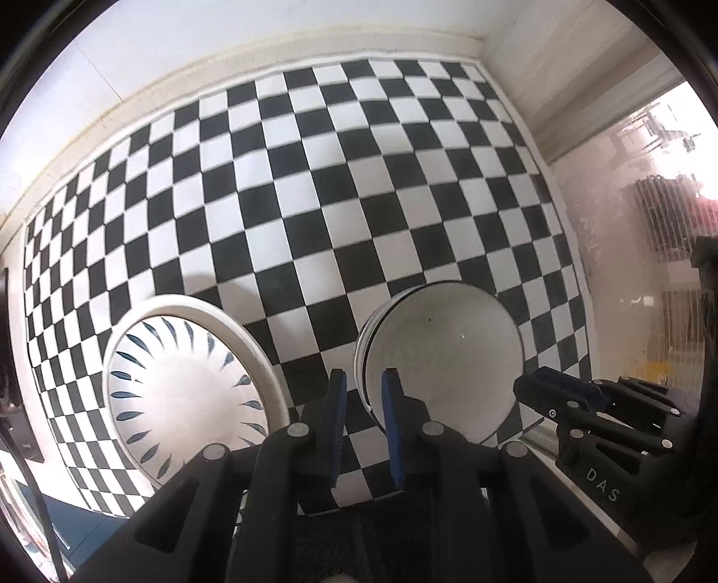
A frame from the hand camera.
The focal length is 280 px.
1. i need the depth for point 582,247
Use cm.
Close to 36.6 centimeters.
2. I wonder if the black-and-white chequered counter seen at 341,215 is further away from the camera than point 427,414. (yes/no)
yes
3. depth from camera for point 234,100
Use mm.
246 millimeters.
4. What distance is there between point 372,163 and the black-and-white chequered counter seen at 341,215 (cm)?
Approximately 6.9 centimeters.
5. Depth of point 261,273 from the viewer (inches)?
Around 9.6 inches.
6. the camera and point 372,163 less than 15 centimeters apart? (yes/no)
no
